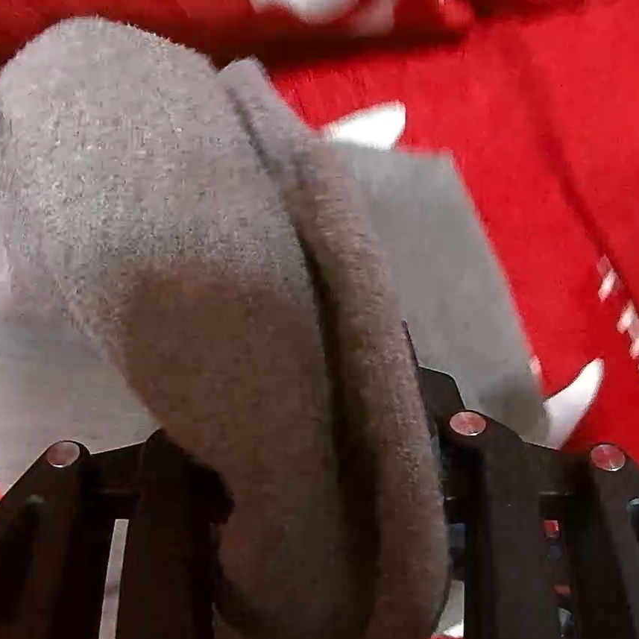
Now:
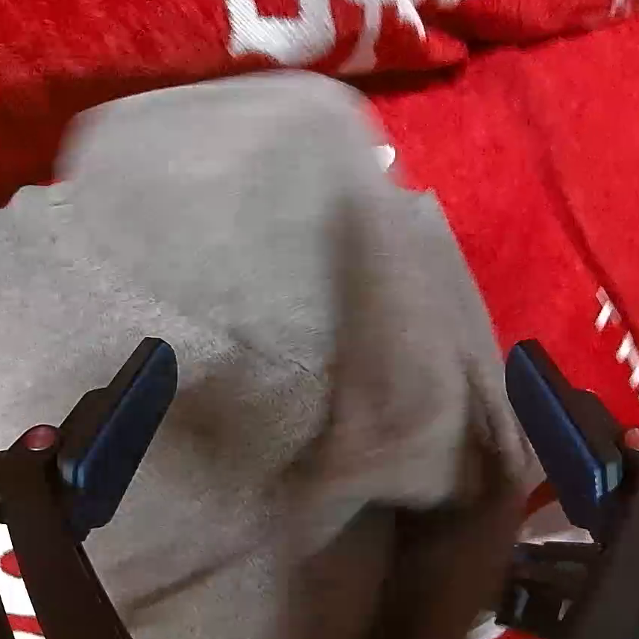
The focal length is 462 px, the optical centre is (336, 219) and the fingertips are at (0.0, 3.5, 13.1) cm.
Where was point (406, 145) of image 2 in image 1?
[416, 107]
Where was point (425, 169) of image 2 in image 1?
[434, 133]
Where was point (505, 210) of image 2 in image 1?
[509, 175]
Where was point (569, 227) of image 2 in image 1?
[570, 195]
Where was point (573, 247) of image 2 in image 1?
[574, 216]
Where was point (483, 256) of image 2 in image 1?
[493, 220]
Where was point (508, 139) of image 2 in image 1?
[510, 106]
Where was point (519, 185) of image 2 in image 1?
[521, 151]
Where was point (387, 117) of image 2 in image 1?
[397, 79]
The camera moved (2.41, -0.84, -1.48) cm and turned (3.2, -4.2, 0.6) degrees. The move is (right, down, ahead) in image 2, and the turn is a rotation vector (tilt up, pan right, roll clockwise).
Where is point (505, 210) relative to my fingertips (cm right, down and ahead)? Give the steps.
Same point in image 1: (509, 175)
Lens distortion: small
Without the rotation = (509, 175) rotated by (-3.2, 4.2, -0.6) degrees = (548, 198)
Disparity in x = 548 − 505 = 43 px
Pixels from centre = 548 − 336 = 212 px
Depth = (focal length × move right − pixels from centre × move ahead) / disparity = (462 × 2.41 − 212 × (-1.48)) / 43 = (1113.42 − (-313.76)) / 43 = 1427.18 / 43 = 33.2 cm
Right of the camera ≈ 12.7 cm
Down from the camera ≈ -0.6 cm
From the fingertips = (right, down, depth) − fingertips = (12.7, -0.6, 33.2) − (0.0, 3.5, 13.1) = (12.7, -4.1, 20.1) cm
Between the fingers? no
